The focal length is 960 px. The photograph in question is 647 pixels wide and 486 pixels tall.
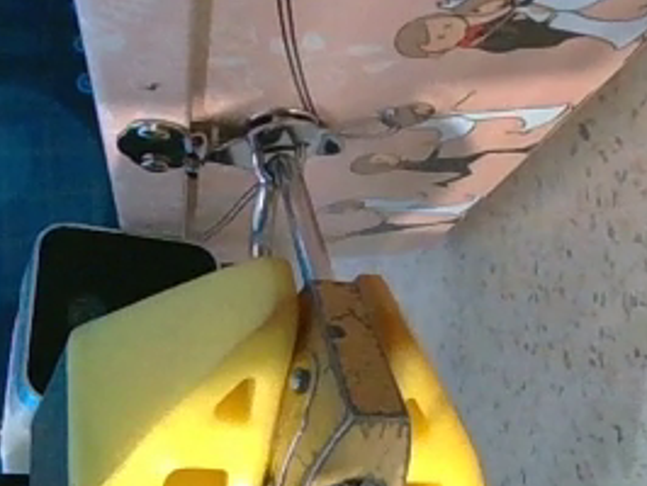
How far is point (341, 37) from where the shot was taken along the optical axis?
0.461ft

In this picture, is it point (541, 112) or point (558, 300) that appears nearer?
point (541, 112)

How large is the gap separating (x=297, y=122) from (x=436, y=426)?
2.45 inches

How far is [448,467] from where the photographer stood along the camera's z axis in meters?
0.131

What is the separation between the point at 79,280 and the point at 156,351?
8.6cm

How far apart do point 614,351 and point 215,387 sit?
98 millimetres

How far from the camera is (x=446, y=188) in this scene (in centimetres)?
21.8

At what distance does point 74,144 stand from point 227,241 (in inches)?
23.50

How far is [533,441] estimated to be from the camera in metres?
0.233

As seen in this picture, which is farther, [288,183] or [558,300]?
[558,300]

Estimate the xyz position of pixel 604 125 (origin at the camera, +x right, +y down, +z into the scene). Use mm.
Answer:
(55, -23, 181)

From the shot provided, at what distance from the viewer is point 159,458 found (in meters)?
0.119

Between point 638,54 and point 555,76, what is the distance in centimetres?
1.5

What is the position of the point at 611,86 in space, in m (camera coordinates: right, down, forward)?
(0.055, -0.030, 0.176)

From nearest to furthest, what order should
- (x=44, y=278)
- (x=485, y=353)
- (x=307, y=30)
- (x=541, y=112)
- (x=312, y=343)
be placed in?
(x=312, y=343) < (x=307, y=30) < (x=541, y=112) < (x=44, y=278) < (x=485, y=353)

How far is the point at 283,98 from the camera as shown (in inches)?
6.20

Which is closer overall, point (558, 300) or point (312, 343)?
point (312, 343)

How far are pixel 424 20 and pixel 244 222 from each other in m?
0.084

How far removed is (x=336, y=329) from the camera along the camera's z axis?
11.6 centimetres

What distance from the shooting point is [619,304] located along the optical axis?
0.183 m

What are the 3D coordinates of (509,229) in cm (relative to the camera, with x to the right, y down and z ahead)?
(4.7, -0.3, 23.7)

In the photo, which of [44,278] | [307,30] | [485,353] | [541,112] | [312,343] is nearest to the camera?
[312,343]

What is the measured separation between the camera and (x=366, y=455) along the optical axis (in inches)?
4.31
